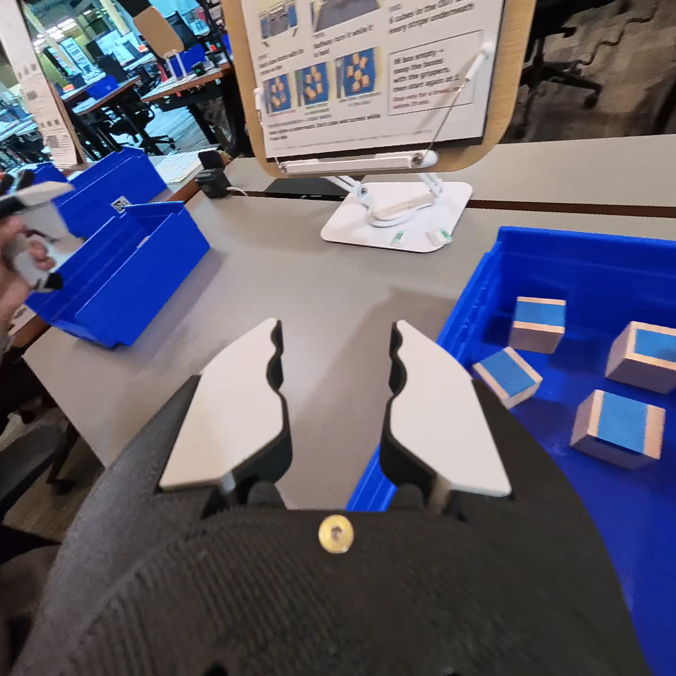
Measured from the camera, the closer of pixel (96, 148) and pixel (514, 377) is pixel (514, 377).
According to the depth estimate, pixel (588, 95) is 62 inches from the camera.
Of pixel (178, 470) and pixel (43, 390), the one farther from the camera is pixel (43, 390).
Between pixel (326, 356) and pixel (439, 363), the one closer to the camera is pixel (439, 363).
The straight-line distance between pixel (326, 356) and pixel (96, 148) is 195 inches.
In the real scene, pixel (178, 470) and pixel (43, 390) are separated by 57 inches, point to point.
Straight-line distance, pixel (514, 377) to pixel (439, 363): 7 inches.
